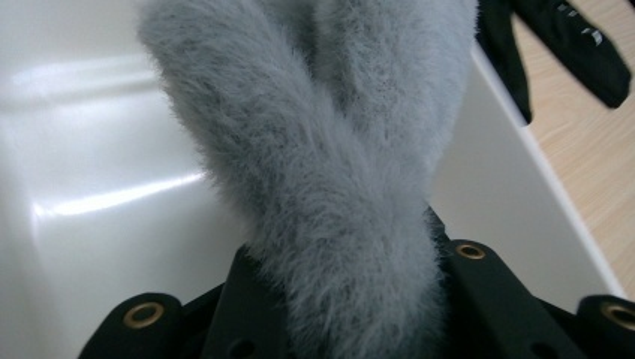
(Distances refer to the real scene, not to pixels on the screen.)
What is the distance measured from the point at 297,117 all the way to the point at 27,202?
15.3 centimetres

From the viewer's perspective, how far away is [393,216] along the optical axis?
66mm

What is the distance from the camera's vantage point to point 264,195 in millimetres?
66

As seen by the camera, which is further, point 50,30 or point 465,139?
point 465,139

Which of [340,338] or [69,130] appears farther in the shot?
[69,130]

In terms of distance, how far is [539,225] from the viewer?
0.878 feet

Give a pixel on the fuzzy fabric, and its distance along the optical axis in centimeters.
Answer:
[337, 186], 6.5 centimeters

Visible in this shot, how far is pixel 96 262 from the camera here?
0.15 meters

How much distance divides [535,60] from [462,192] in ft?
0.69

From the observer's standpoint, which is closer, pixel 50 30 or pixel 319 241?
pixel 319 241

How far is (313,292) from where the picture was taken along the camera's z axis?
0.202 feet

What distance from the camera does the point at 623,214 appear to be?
31.5 centimetres

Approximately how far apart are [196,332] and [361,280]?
0.127 feet

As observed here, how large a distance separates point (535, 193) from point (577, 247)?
58 mm

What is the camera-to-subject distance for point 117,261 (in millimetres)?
152

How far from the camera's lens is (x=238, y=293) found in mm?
65

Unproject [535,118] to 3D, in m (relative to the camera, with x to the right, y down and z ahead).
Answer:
(0.213, -0.058, 0.312)

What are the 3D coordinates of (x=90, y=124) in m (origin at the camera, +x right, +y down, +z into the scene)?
(-0.117, -0.028, 0.166)
